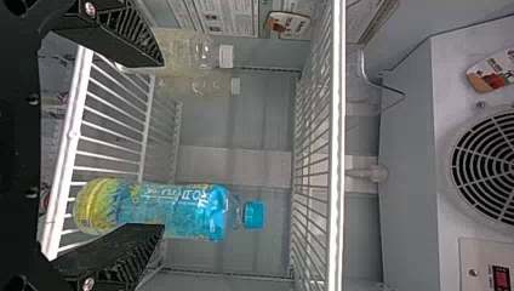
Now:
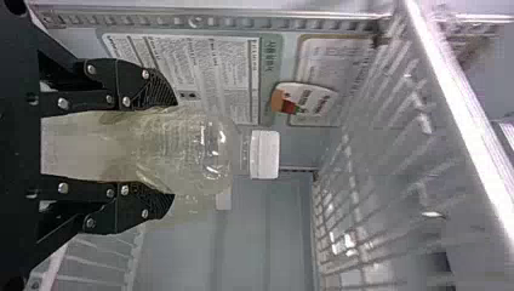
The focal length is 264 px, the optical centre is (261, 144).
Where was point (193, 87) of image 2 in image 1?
[215, 12]
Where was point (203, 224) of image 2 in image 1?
[220, 106]
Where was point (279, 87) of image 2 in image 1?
[271, 15]
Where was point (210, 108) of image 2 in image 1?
[226, 26]
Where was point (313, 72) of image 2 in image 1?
[293, 5]
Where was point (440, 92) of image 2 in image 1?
[332, 39]
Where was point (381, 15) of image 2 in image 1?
out of view
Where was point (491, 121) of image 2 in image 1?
[418, 41]
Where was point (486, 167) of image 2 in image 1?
[335, 74]
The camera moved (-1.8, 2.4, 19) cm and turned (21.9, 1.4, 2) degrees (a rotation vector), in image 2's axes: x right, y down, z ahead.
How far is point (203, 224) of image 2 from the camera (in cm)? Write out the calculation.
In image 1: (220, 106)
Lens distortion: small
With the camera's turn undone = (220, 106) rotated by (-21.9, -1.4, -2) degrees = (213, 210)
Shift in y = 210 − 224 = -14 px
Pixels from centre = 210 − 144 = 66 px
Depth = (focal length × move down − pixels from centre × move ahead) / shift = (264 × 2.4 − 66 × 19) / (-14) = (633.6 − 1254) / (-14) = -620.4 / (-14) = 44.3 cm
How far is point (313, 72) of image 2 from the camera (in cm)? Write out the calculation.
In image 1: (293, 5)
Lens distortion: small
With the camera's turn undone = (293, 5) rotated by (-21.9, -1.4, -2) degrees = (281, 116)
Shift in y = 116 − 72 = 44 px
Pixels from centre = 116 − 144 = -28 px
Depth = (focal length × move down − pixels from centre × move ahead) / shift = (264 × 2.4 − (-28) × 19) / 44 = (633.6 − (-532)) / 44 = 1165.6 / 44 = 26.5 cm
